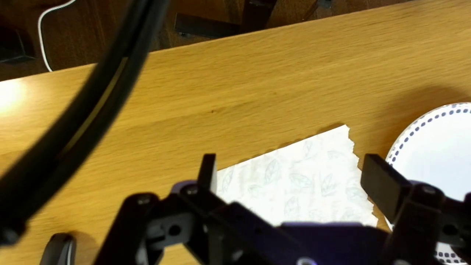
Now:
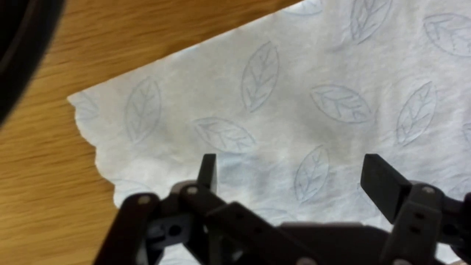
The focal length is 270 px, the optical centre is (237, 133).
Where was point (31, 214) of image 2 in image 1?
hidden
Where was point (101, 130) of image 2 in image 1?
hidden
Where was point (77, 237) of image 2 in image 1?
hidden
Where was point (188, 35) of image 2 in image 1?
[244, 156]
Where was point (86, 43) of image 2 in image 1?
hidden
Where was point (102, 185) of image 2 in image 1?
hidden
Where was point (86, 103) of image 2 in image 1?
hidden
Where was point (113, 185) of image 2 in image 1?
hidden
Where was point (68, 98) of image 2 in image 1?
hidden
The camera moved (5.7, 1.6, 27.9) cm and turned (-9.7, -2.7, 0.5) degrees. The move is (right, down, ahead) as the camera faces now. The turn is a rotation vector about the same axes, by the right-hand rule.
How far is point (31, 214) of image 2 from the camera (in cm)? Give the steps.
In image 1: hidden, so can't triangulate
Depth by eye ≈ 17.3 cm
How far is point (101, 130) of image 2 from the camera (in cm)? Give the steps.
In image 1: hidden, so can't triangulate
Depth by eye ≈ 15.8 cm
